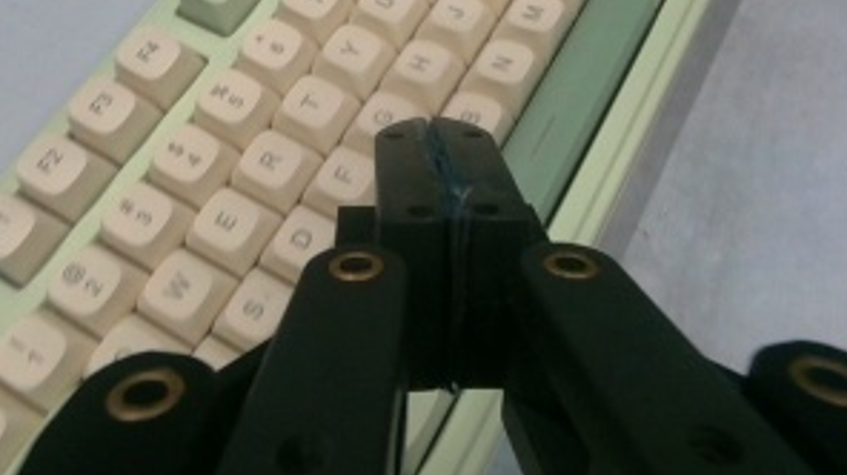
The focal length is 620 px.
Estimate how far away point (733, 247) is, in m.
0.163
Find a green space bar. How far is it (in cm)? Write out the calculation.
Pixel: (579, 87)
Edges: (547, 75), (605, 107)
Size in pixels = sqrt((605 - 547)^2 + (107 - 75)^2) = 66 px
Real size ≈ 1.7 cm
Depth = focal length * real size / size in pixels = 620 * 1.7 / 66 = 16.0 cm
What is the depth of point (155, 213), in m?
0.147
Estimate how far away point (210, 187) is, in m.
0.152
